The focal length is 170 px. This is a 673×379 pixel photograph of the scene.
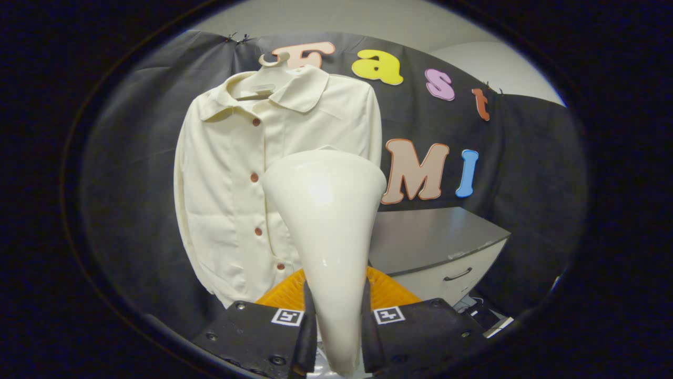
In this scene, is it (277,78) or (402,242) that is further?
(402,242)

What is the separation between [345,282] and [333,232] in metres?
0.039

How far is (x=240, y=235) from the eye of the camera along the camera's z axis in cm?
26.3

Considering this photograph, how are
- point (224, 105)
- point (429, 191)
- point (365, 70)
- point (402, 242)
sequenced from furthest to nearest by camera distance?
1. point (429, 191)
2. point (365, 70)
3. point (402, 242)
4. point (224, 105)

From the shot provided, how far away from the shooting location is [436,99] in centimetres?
60.0

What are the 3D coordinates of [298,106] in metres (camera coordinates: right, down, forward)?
(-0.066, -0.160, 0.228)

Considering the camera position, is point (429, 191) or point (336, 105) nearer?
point (336, 105)

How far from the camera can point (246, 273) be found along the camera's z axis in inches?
10.90

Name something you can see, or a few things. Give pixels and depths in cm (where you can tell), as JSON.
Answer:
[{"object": "white garment steamer", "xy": [328, 226], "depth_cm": 11.0}, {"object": "pale hanger", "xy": [273, 60]}, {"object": "grey cabinet", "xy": [436, 242], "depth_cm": 38.2}, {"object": "cream button-up shirt", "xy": [231, 173], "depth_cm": 24.1}]

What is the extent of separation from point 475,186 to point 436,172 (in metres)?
0.362

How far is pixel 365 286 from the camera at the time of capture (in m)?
0.102

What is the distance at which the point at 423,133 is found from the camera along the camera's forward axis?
0.647 m

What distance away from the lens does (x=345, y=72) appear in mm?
522

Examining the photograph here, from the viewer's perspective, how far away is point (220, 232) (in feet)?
0.840

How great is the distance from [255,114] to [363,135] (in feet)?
0.585

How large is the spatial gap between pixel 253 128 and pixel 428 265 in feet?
1.421

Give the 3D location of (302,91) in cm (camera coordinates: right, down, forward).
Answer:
(-6.3, -19.6, 22.8)

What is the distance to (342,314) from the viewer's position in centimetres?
8.9
